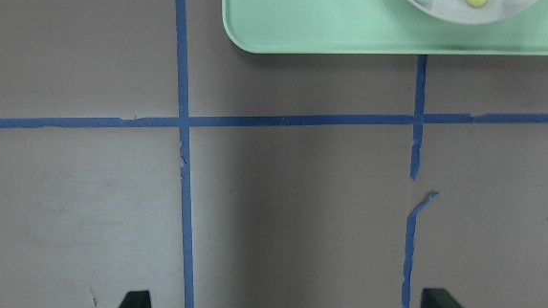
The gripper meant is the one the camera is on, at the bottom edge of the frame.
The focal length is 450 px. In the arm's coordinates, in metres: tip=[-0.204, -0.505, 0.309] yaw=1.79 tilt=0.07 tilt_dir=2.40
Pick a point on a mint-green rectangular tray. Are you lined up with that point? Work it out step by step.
Mint-green rectangular tray: pixel (281, 8)
Where the gripper would land: (254, 180)
Offset right in the image ~ 0.029 m
Offset up in the image ~ 0.168 m
Image right, in the arm's axes = (cos(yaw), sin(yaw)) = (cos(1.79), sin(1.79)) = (-0.217, 0.976)
Image up, in the arm's axes = (-sin(yaw), cos(yaw)) = (-0.976, -0.217)
Move = offset right * image right + offset up * image up = 0.029 * (-0.217, 0.976) + 0.168 * (-0.976, -0.217) = (-0.170, -0.008) m
Goal = tip + move = (-0.204, -0.505) + (-0.170, -0.008) = (-0.374, -0.513) m
Distance to move = sqrt((-0.170)**2 + (-0.008)**2) = 0.170 m
Lined up (within 0.02 m)? 0.170 >= 0.02, so no
